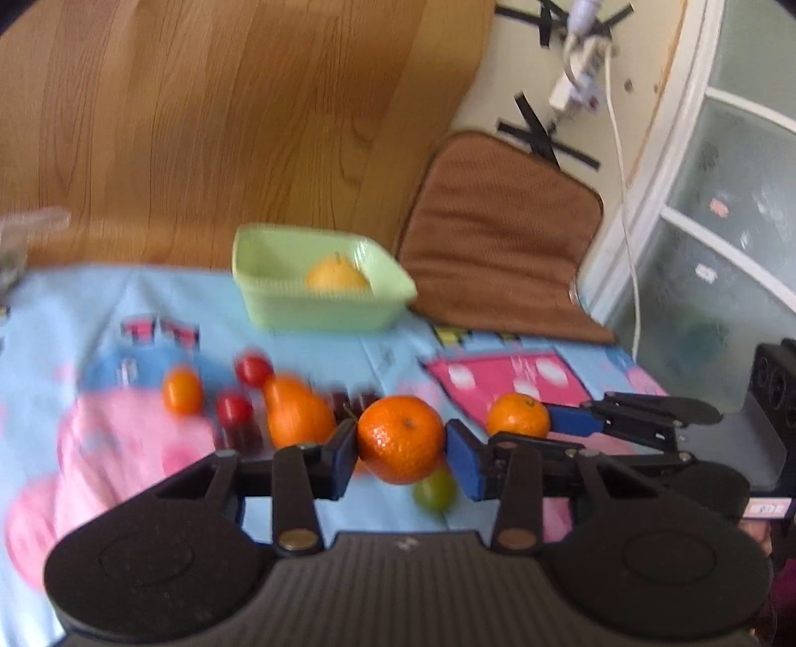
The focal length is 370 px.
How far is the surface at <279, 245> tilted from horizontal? 65°
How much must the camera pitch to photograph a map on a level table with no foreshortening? 61°
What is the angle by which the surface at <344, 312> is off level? 77°
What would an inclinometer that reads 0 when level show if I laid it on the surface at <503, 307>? 3°
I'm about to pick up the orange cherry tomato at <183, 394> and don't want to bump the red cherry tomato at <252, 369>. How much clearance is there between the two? 3.0 cm
